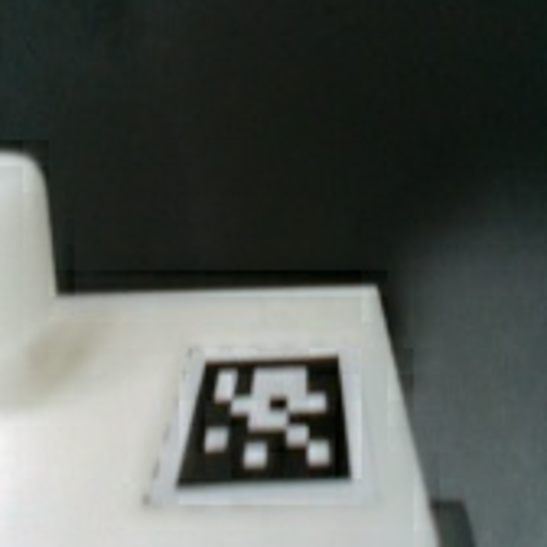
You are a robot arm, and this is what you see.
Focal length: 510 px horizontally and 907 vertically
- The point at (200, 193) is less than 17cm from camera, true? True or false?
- True
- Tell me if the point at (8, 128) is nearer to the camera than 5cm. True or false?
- False
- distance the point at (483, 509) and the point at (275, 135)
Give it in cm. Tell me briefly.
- Straight-line distance, the point at (483, 509) to the point at (275, 135): 5.9cm.
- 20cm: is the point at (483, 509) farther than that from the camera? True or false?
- False
